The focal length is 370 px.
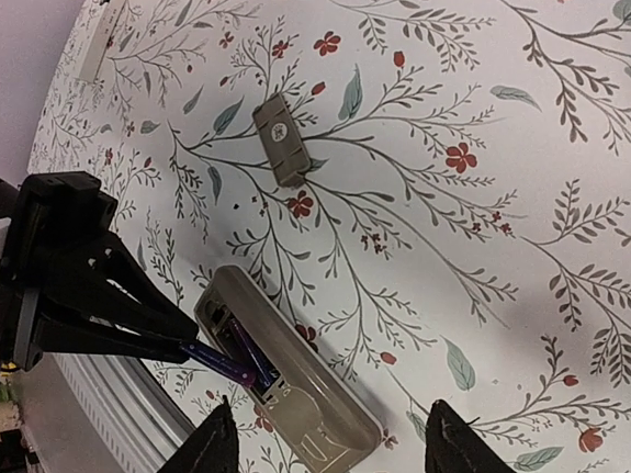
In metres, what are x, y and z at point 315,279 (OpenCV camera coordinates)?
(0.000, 0.022, 0.196)

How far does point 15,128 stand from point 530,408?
78.6 centimetres

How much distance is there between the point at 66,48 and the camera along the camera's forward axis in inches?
18.72

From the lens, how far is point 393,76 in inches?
6.92

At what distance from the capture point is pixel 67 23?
0.49 meters

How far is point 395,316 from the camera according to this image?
17.1 centimetres

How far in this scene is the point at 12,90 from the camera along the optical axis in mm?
474

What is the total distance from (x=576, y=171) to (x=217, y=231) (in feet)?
0.67

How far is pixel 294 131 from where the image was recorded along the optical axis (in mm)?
203

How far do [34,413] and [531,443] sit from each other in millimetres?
767

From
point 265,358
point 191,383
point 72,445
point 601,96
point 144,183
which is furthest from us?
point 72,445

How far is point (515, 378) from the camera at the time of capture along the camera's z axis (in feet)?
0.46

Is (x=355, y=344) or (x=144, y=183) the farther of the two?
(x=144, y=183)

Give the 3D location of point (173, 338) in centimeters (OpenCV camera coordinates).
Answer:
(-7.0, 5.0, 17.1)

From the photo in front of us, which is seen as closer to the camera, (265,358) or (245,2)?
(265,358)

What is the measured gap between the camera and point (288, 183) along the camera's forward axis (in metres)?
0.20

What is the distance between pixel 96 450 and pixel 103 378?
122 mm

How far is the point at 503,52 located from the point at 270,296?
17.8cm

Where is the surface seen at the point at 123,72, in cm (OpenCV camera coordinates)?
(-20.3, -17.0, 33.3)

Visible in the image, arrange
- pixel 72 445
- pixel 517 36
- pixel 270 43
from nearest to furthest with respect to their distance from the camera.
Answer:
pixel 517 36, pixel 270 43, pixel 72 445

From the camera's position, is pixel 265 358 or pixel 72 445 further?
pixel 72 445

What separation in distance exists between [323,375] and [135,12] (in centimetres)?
41.6

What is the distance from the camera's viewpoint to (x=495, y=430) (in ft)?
0.46
